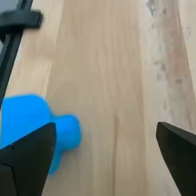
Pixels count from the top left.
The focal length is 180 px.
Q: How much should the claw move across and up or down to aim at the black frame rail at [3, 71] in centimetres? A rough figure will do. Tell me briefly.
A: 10 centimetres left and 2 centimetres up, then it's aligned.
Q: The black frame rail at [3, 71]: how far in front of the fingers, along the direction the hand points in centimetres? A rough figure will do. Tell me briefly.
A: Looks like 10 centimetres.
